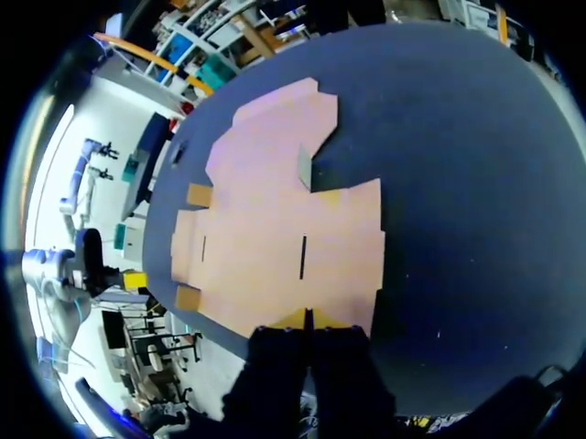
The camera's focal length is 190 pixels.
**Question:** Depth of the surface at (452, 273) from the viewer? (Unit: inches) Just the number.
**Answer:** 5

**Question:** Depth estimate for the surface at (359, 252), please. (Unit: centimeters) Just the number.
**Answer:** 16

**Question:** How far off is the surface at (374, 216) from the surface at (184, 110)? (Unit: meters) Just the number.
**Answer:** 3.80

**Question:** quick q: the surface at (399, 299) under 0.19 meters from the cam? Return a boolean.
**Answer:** true

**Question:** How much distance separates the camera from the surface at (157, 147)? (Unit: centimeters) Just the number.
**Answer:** 94

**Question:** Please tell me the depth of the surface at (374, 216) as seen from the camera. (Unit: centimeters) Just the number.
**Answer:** 15

